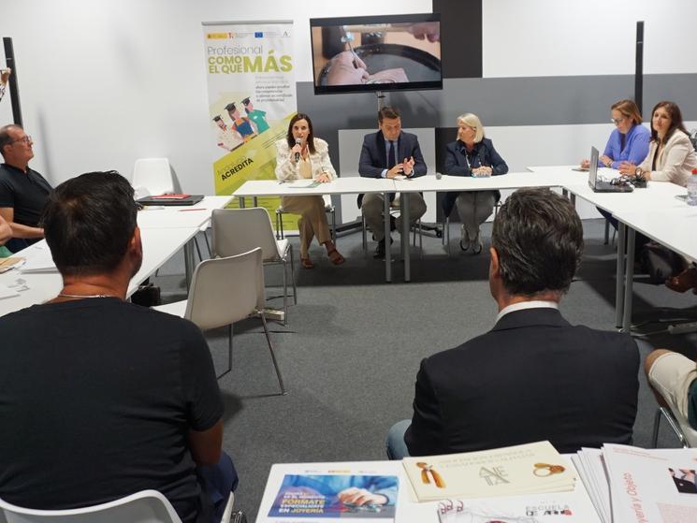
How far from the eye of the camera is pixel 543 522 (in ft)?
3.78

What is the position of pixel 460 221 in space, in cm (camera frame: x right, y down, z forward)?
(107, -38, 681)

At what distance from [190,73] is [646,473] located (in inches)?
250

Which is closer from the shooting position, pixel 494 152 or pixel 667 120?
pixel 667 120

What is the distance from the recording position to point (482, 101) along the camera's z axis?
6.92 meters

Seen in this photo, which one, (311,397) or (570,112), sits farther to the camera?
(570,112)

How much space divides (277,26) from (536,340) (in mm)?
5821

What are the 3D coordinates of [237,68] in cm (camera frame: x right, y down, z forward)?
(-101, -177, 670)

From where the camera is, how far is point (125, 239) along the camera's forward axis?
5.24 ft

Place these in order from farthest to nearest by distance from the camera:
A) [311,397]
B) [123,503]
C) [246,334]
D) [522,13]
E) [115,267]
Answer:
1. [522,13]
2. [246,334]
3. [311,397]
4. [115,267]
5. [123,503]

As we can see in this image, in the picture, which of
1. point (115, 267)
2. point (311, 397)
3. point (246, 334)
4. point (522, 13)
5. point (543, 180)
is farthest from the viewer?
point (522, 13)

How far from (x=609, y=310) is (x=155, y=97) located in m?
4.64

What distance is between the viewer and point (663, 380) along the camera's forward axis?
7.33 ft

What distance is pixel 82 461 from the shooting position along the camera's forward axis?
137 centimetres

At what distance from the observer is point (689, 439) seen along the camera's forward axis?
6.61ft

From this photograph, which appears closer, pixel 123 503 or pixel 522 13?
pixel 123 503

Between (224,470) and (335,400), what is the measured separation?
61.4 inches

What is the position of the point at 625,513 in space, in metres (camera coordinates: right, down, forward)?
(0.44, 0.40, 1.13)

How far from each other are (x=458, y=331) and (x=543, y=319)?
2.83 m

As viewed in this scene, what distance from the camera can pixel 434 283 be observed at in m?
5.20

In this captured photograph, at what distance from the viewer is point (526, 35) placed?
674cm

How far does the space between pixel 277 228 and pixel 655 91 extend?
3.86 metres

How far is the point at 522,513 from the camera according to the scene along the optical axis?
1.17 m
